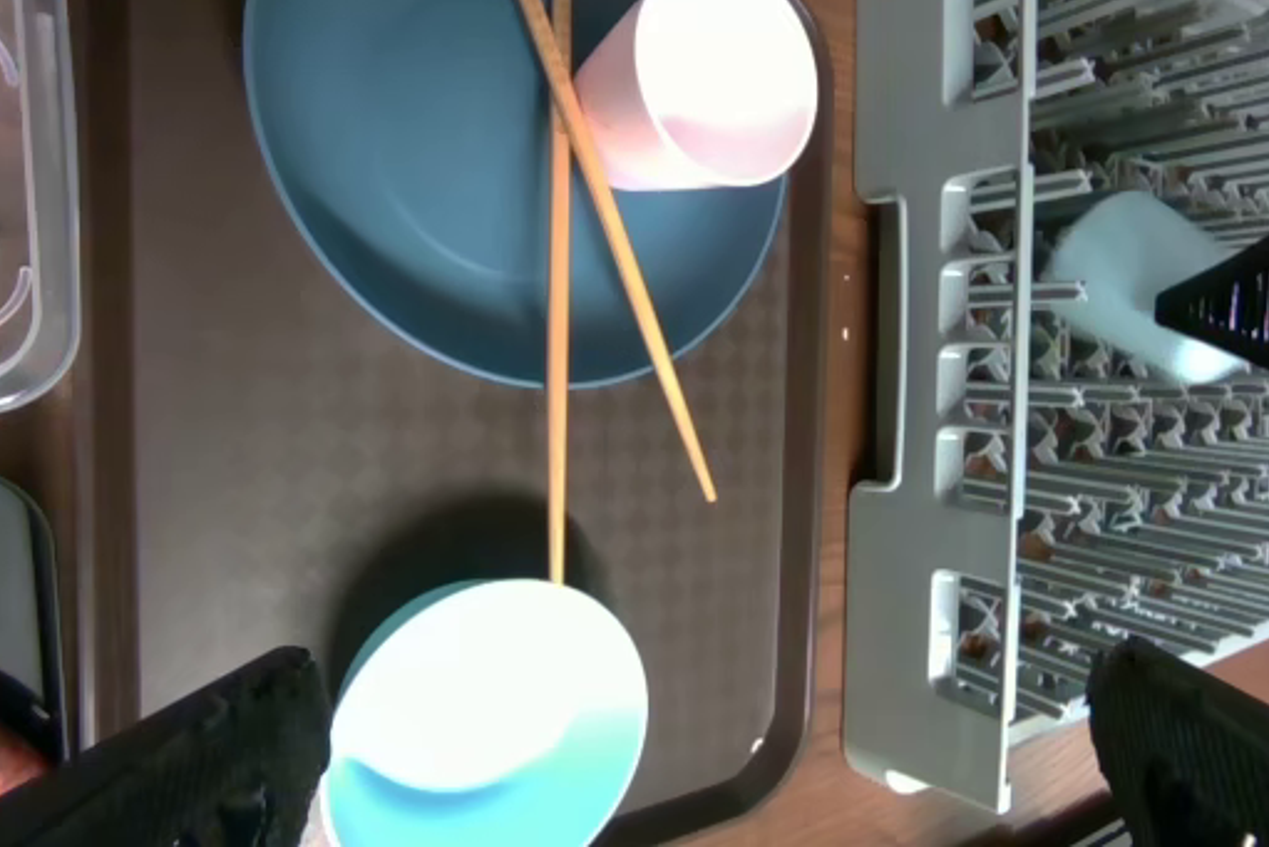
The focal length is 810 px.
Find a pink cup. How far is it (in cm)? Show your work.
Pixel: (701, 75)
Endpoints: (576, 78), (814, 65)
Apparent size = √((814 − 576)² + (78 − 65)²) = 238 px
Real size ≈ 8.8 cm
Distance = focal length × real size ÷ apparent size = 810 × 8.8 ÷ 238 = 29.9 cm
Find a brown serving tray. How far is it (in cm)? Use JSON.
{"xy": [276, 470], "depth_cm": 28.5}
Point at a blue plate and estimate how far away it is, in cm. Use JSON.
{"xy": [396, 90], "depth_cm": 29.6}
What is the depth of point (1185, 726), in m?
0.08
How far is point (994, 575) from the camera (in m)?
0.37
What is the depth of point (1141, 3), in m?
0.49
